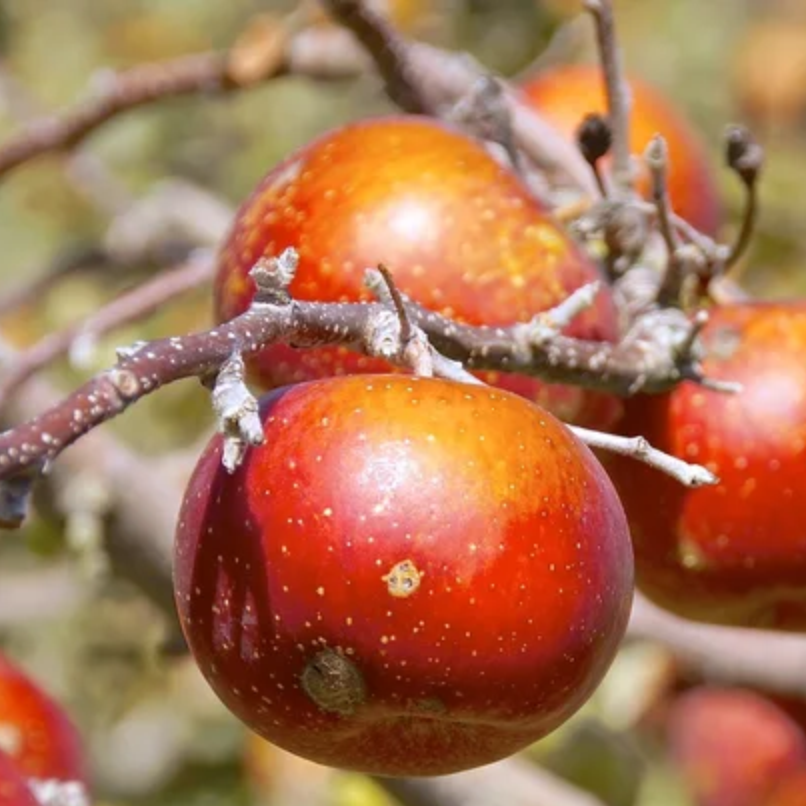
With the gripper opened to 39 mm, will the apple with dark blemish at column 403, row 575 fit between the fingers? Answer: no
